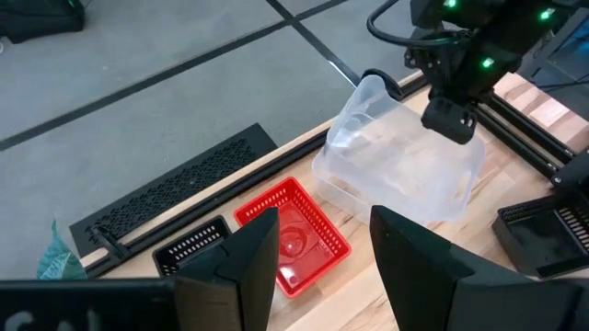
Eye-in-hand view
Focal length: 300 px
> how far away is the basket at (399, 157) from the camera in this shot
0.58 meters from the camera.
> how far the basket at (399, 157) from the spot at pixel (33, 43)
Close to 2.64 meters.
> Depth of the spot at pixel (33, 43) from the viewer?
2.05 meters.
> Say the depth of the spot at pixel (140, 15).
Maybe 2.19 meters.
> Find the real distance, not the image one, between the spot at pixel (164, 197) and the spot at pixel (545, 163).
roughly 0.90 meters
